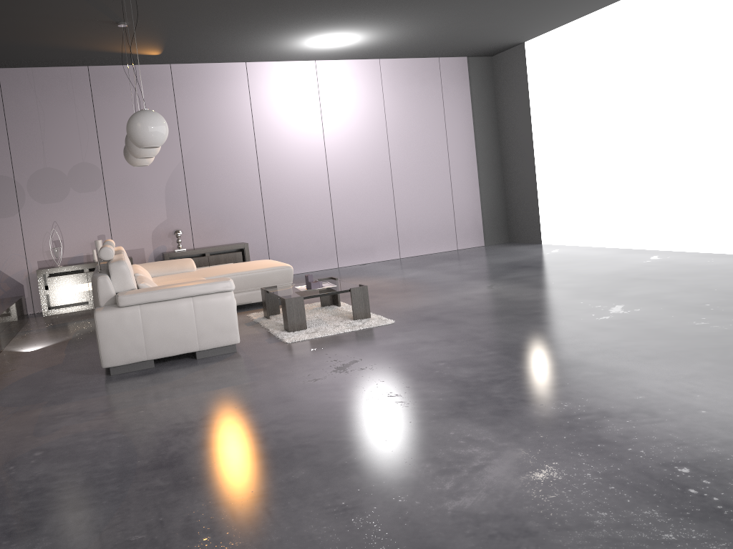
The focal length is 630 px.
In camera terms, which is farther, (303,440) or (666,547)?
(303,440)

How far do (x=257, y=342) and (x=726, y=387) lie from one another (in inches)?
124

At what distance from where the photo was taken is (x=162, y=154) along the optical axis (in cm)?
833

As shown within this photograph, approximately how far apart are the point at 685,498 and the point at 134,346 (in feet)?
11.3

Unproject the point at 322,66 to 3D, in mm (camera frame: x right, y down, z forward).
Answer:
(-631, -2543, 9091)

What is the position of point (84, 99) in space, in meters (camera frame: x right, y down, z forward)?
(-3.54, -1.81, 7.97)

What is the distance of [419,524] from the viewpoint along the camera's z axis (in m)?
1.96

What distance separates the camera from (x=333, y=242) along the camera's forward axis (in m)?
9.24

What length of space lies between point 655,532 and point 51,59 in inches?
310

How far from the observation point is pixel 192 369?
13.7 ft

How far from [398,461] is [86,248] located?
6.74 metres

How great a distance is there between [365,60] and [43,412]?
278 inches

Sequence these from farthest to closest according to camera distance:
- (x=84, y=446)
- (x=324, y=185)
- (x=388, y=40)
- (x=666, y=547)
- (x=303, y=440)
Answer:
(x=324, y=185) → (x=388, y=40) → (x=84, y=446) → (x=303, y=440) → (x=666, y=547)

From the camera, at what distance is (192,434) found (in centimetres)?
297

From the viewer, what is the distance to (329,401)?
3235mm

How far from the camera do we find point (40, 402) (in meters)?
3.80

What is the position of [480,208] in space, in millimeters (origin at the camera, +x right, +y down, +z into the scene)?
(1824, -557, 10127)

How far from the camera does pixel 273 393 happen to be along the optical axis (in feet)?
11.4

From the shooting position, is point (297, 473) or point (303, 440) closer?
point (297, 473)

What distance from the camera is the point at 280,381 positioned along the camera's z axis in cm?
369

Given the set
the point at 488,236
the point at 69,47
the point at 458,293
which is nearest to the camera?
the point at 458,293

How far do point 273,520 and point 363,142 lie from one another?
25.2 ft

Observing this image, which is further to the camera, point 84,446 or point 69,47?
point 69,47
